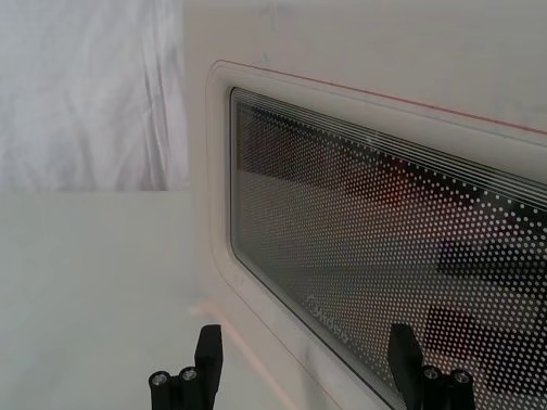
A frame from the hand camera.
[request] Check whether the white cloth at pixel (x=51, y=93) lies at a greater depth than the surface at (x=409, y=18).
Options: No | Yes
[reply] Yes
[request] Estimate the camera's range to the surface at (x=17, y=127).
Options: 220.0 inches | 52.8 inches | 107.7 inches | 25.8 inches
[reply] 25.8 inches
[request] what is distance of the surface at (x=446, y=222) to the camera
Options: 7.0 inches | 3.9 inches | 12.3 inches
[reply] 7.0 inches
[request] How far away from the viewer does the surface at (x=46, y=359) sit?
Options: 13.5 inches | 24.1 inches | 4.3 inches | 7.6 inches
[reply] 13.5 inches
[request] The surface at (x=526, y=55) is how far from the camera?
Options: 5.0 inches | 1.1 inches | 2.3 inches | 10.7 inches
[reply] 5.0 inches
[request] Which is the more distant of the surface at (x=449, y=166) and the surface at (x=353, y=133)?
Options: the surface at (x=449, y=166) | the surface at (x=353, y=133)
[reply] the surface at (x=353, y=133)
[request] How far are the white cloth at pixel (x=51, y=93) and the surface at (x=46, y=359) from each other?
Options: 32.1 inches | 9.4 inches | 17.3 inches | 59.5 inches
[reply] 17.3 inches
